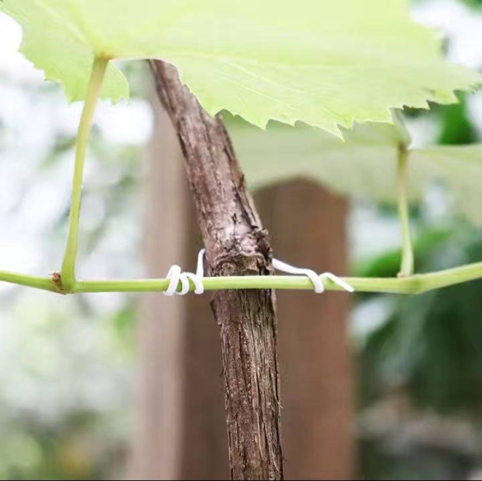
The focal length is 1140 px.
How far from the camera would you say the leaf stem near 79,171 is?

Roughly 37.6 centimetres.

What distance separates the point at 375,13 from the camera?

Roughly 35.4 centimetres.

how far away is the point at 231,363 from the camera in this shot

Roughly 39.0 centimetres.

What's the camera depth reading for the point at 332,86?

Roughly 38.9 centimetres.

